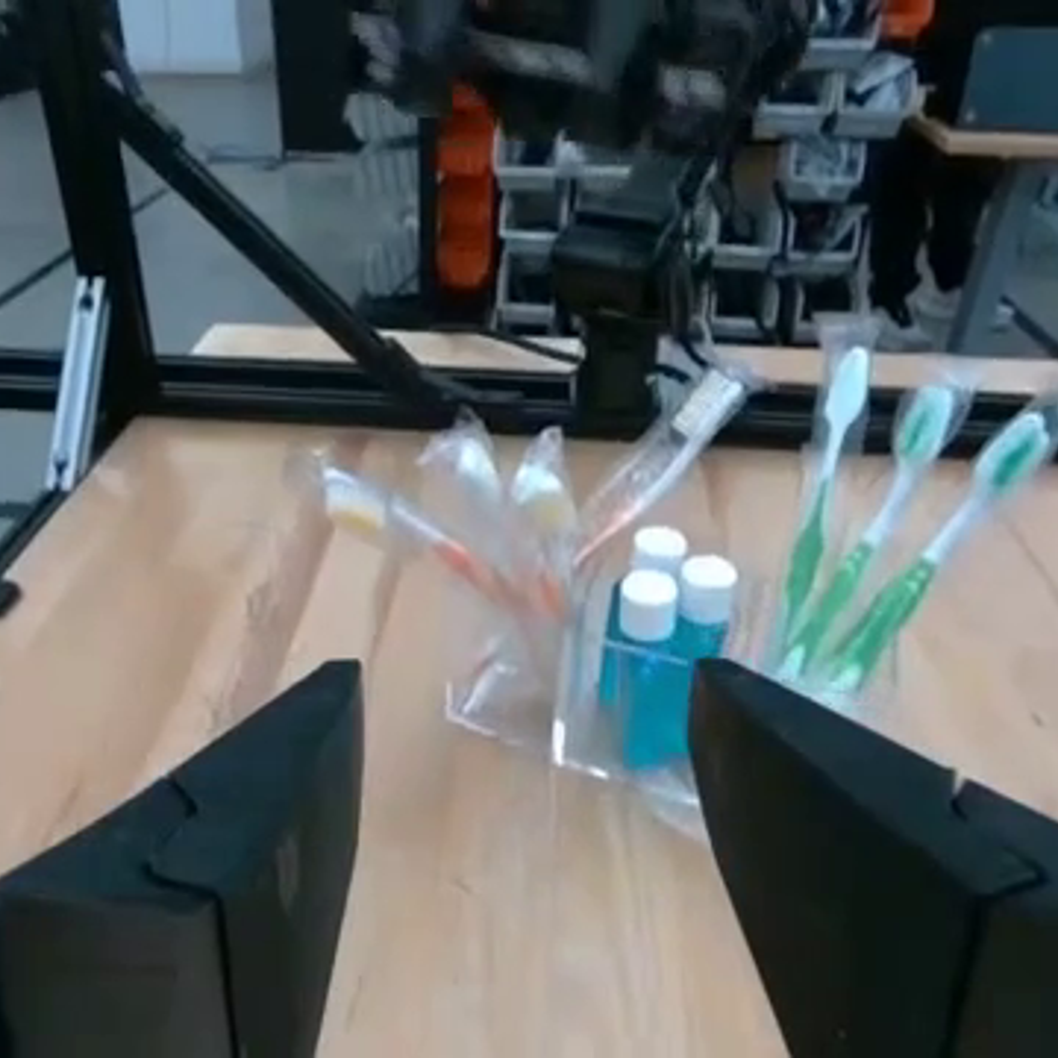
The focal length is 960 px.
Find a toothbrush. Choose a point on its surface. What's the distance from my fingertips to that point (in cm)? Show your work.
Where the fingertips would meet: at (526, 698), depth ≈ 10.9 cm
Toothbrush: at (921, 439), depth ≈ 36.9 cm
Forward = object depth - fingertip depth = 36.9 - 10.9 = 26.0 cm
Right of the fingertips ≈ 17.9 cm
Down from the fingertips ≈ -5.6 cm
Straight-line distance = √(forward² + right² + down²) = √(26.0² + 17.9² + (-5.6)²) = 32.1 cm
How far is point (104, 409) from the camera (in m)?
0.691
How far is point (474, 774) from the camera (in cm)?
41.8
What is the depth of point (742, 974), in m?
0.339
